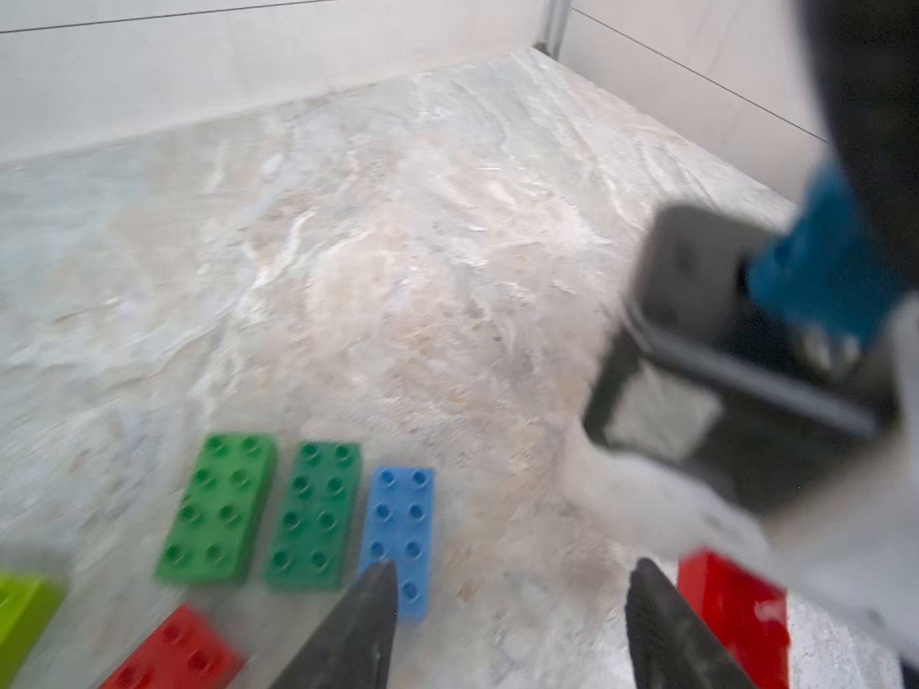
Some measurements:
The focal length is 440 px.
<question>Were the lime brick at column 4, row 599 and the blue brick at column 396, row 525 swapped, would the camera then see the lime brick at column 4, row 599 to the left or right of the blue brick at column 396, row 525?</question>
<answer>Right.</answer>
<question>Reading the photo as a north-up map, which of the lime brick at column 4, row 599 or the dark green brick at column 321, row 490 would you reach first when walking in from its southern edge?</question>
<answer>The lime brick.</answer>
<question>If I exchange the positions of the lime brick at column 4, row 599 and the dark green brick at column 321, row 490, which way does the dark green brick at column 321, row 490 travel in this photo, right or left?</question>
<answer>Left.</answer>
